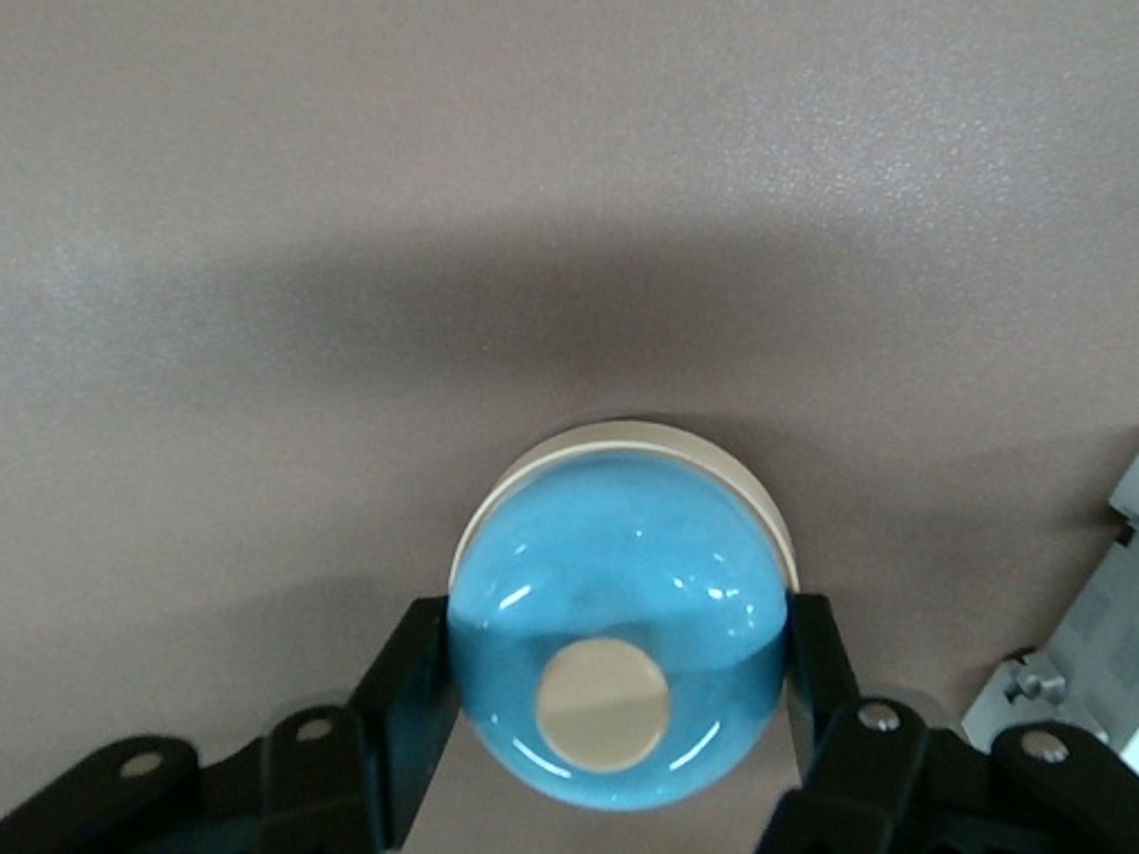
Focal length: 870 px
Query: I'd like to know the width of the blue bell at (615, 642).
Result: Best guess: 54 mm.
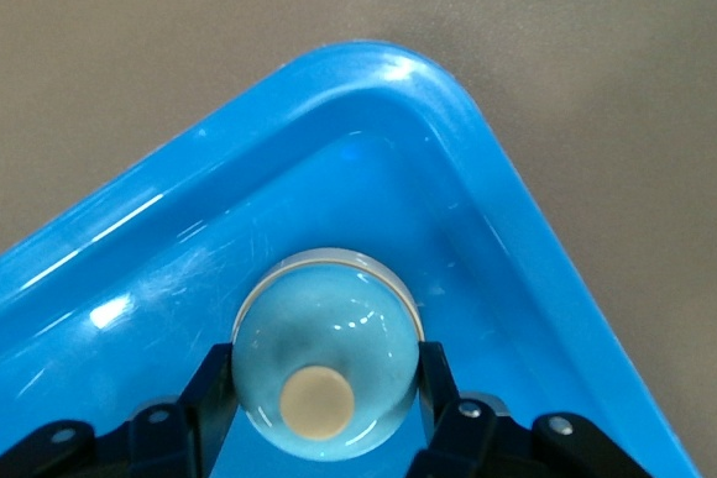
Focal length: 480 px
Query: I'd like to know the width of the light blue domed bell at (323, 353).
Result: Best guess: 54 mm.
